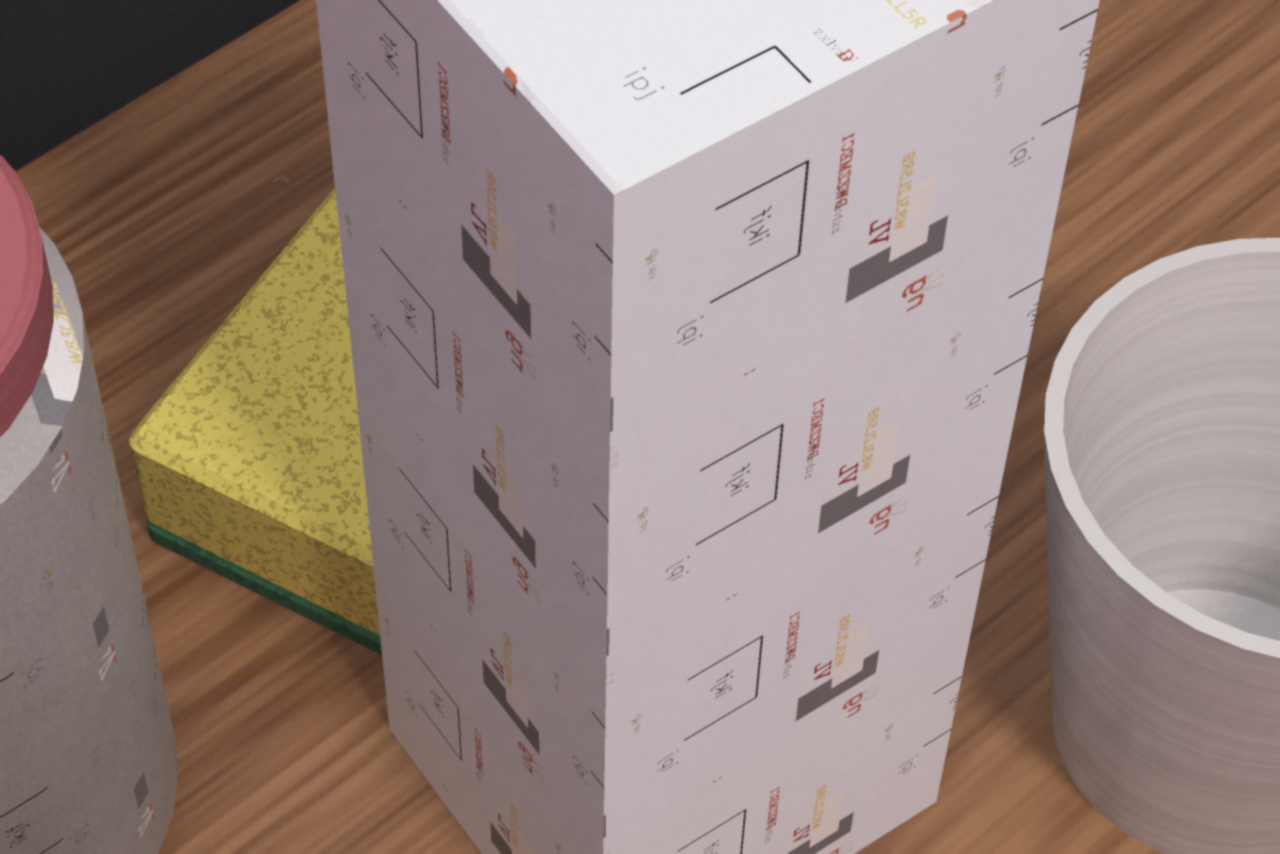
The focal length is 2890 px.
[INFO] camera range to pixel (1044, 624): 0.547 m
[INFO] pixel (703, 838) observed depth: 0.471 m
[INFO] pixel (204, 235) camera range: 0.601 m
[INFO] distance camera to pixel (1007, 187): 0.379 m
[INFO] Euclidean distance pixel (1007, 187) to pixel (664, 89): 0.064 m
